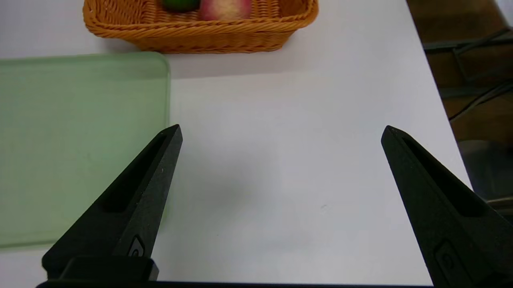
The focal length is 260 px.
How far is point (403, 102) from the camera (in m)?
0.40
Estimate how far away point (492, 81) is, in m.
1.45
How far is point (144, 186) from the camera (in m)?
0.09
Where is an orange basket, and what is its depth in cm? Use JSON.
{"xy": [161, 31], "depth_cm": 32.1}
